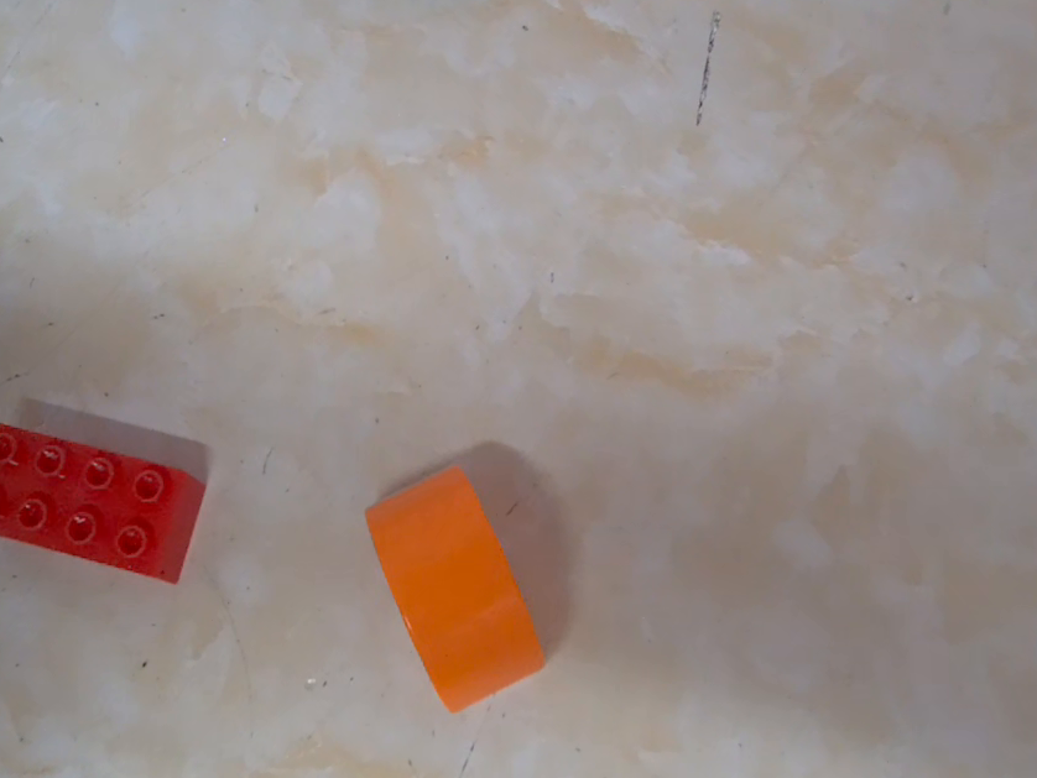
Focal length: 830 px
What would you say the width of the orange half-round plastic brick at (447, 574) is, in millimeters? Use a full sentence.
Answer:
The width of the orange half-round plastic brick at (447, 574) is 32 mm.
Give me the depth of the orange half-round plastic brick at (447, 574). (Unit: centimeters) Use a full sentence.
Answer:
In camera coordinates, the orange half-round plastic brick at (447, 574) has a depth of 22.9 cm.
